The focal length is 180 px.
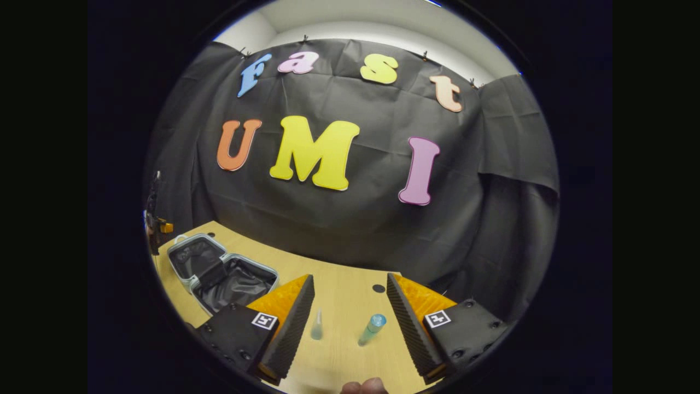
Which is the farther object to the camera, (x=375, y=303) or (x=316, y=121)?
(x=316, y=121)

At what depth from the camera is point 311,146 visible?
2.191ft

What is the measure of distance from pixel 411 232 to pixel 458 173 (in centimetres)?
38.1

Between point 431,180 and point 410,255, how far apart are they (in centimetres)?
38.1

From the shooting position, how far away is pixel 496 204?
62.2cm

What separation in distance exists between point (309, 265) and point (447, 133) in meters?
0.885

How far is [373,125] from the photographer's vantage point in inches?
25.93

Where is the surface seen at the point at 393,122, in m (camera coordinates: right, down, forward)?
(0.182, -0.380, 0.658)

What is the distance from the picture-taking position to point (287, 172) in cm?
67.5

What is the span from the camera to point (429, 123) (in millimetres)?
653

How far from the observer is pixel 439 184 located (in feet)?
2.197

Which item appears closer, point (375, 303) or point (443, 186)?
point (375, 303)

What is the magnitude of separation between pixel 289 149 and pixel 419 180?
0.551 metres

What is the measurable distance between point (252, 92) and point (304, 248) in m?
0.977

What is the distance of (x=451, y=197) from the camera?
2.257ft

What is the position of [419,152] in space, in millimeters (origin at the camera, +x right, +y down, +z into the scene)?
(275, -218, 637)

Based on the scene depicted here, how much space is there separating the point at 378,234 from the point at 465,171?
0.533m

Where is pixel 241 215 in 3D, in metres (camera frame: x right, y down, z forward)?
(-0.514, 0.078, 0.696)

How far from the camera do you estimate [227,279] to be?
404mm

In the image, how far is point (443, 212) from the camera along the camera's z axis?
2.268 ft
